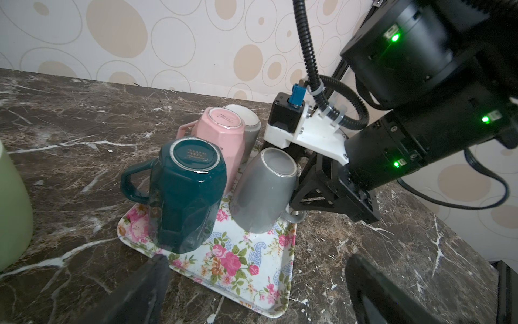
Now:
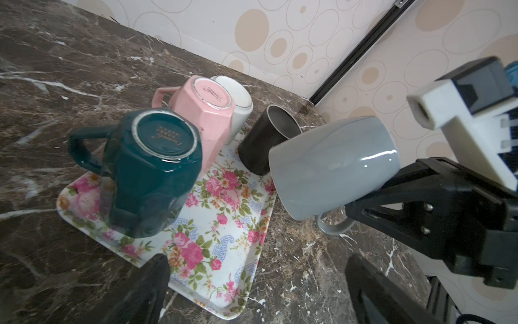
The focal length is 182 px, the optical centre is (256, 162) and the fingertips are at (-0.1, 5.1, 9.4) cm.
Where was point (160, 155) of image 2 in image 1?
[194, 170]
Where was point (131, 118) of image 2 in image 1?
[168, 147]
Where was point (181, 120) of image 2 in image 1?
[205, 142]
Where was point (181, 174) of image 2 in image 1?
[212, 183]
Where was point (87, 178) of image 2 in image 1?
[136, 209]
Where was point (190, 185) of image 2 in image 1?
[219, 195]
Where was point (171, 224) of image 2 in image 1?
[207, 238]
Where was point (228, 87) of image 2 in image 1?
[236, 111]
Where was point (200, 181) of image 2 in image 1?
[226, 197]
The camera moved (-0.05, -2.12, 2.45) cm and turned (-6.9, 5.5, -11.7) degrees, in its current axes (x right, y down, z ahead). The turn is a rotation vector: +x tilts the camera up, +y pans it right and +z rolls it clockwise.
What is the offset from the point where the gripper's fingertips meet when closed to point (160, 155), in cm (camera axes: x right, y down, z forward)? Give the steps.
In image 1: (194, 170)
Lens distortion: small, but non-square pixels can throw off triangulation
Depth ≈ 13.0 cm
Right of the camera = (x − centre x) × depth / focal length = (160 − 256) × 13.0 / 182 = -6.9 cm
Down from the camera = (y − centre y) × depth / focal length = (155 − 162) × 13.0 / 182 = -0.5 cm
Offset = (right, down, depth) − fingertips = (-6.9, -0.5, 13.0) − (-0.1, 5.1, 9.4) = (-6.8, -5.6, 3.6) cm
Would closing now pinch that exact spot? no
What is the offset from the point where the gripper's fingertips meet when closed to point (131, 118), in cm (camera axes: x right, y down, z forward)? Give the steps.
In image 1: (168, 147)
Lens distortion: small
Without the rotation = (168, 147) rotated by (6.9, -5.5, 11.7) degrees = (151, 102)
Disparity in x = 151 − 131 = 20 px
Pixels from centre = 151 − 256 = -105 px
Depth = (focal length × move right − pixels from centre × move ahead) / disparity = (182 × (-0.05) − (-105) × 2.45) / 20 = (-9.1 − (-257.25)) / 20 = 248.15 / 20 = 12.4 cm
Right of the camera ≈ -8.6 cm
Down from the camera ≈ -2.8 cm
Offset = (right, down, depth) − fingertips = (-8.6, -2.8, 12.4) − (-0.1, 5.1, 9.4) = (-8.5, -7.9, 3.0) cm
Would closing now pinch that exact spot? no
